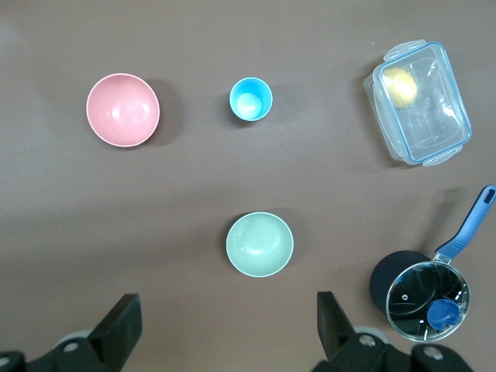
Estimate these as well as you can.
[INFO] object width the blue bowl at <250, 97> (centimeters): 8.1
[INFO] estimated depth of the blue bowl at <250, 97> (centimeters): 59.3
